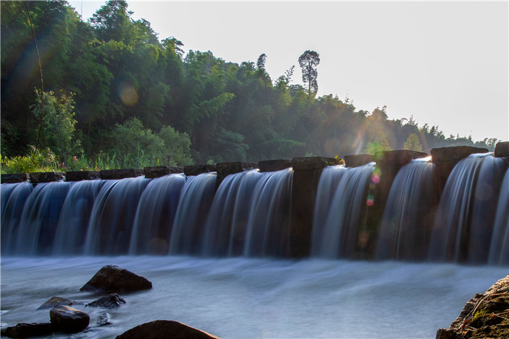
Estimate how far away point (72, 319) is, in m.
3.234
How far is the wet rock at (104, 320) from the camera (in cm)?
348.6
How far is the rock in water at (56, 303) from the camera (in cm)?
400.8
